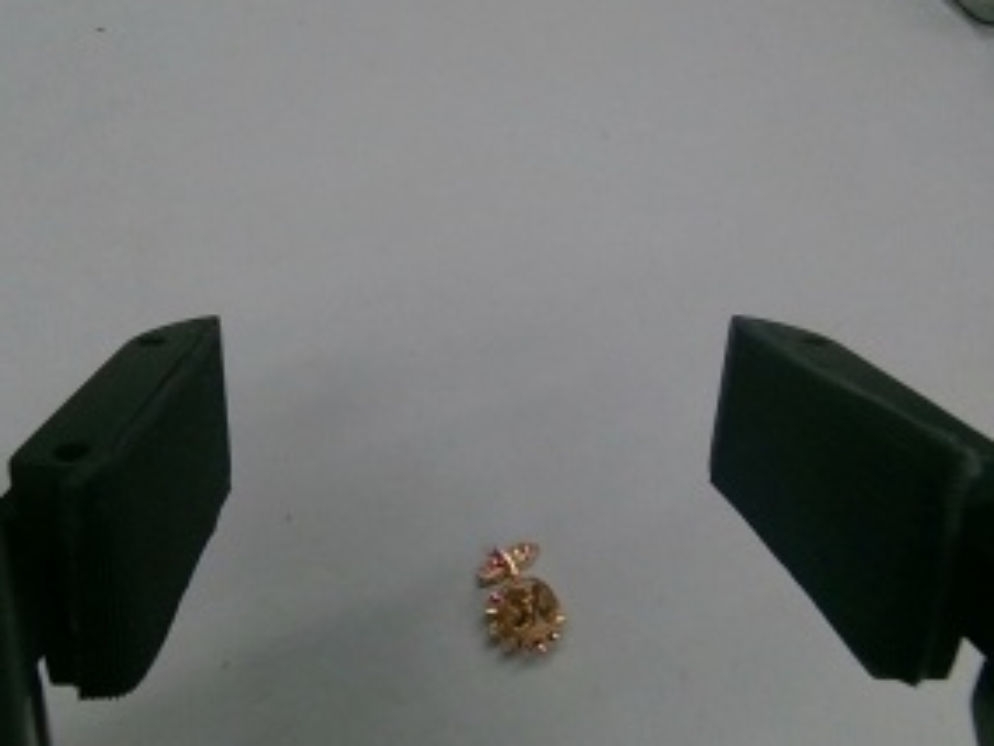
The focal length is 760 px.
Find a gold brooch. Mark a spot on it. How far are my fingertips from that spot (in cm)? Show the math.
Where the fingertips would meet: pixel (491, 374), depth: about 11.2 cm
Gold brooch: pixel (523, 611), depth: about 14.5 cm
Forward = object depth - fingertip depth = 14.5 - 11.2 = 3.3 cm
Right of the fingertips: about 0.9 cm
Down from the fingertips: about 4.6 cm
Total distance = sqrt(forward^2 + right^2 + down^2) = sqrt(3.3^2 + 0.9^2 + 4.6^2) = 5.7 cm
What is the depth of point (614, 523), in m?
0.159
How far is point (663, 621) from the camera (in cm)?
15.0
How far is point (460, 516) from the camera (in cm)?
15.7
